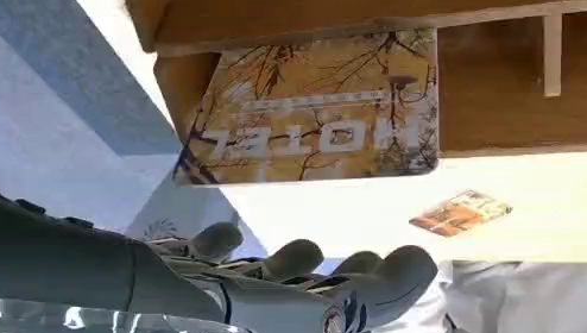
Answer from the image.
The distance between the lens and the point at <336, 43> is 12.1 centimetres.
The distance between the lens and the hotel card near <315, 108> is 10.8 centimetres.
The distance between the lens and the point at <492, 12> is 10.9 centimetres.
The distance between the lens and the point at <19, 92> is 174.1 centimetres.
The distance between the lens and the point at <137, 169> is 214.4 centimetres.
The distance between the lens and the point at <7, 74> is 165.8 centimetres.
